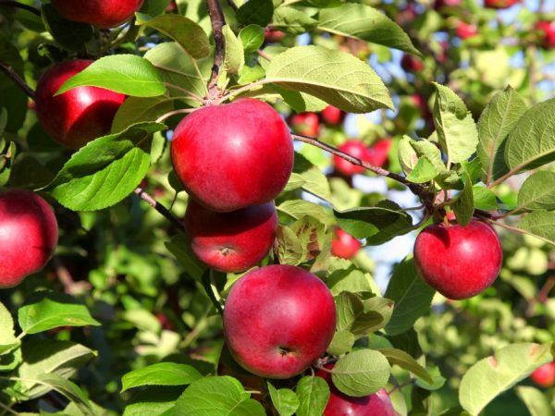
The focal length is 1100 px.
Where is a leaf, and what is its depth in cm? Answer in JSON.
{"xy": [330, 78], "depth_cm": 67.0}
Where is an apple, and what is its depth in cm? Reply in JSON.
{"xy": [233, 154], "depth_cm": 64.2}
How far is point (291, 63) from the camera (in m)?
0.675
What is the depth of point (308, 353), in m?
0.673
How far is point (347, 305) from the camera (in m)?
0.708
